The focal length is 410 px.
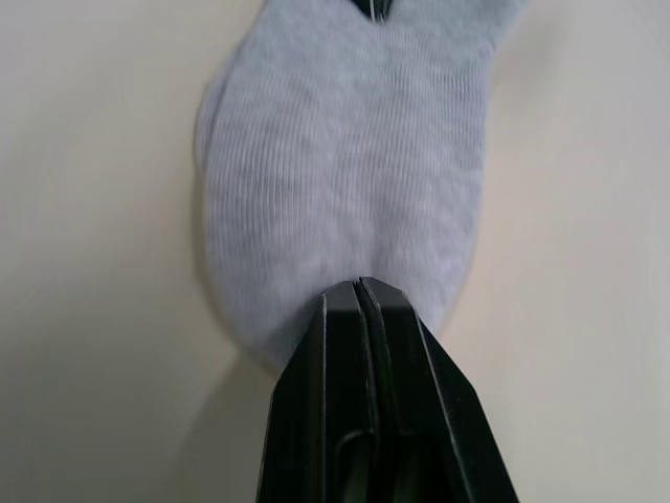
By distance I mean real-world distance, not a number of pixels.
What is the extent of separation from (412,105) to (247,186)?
0.172 ft

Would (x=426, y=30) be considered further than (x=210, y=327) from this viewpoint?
Yes

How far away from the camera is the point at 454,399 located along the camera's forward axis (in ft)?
0.197

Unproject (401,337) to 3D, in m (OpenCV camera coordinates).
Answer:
(0.011, 0.014, 0.066)

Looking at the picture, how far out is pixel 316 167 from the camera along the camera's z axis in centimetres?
9.7

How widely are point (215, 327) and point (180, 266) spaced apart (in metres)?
0.015

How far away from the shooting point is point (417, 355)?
6.4cm

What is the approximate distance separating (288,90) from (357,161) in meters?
0.024

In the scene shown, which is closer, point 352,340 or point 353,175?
point 352,340

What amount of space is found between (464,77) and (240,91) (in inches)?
2.59

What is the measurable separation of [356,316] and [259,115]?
5.4 centimetres

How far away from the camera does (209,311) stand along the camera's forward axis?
8.9 centimetres

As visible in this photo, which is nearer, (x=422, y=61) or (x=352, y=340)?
(x=352, y=340)

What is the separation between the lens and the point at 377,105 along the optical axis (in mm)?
110

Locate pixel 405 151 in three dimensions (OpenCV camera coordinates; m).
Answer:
(0.018, -0.025, 0.106)

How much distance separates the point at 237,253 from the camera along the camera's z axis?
0.090 meters

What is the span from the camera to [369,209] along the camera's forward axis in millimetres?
100

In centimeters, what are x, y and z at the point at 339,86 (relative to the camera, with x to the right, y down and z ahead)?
(0.1, -4.3, 10.8)

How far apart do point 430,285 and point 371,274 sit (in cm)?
1.5

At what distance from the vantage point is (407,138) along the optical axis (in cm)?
10.7

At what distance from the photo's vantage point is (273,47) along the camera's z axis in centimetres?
10.4
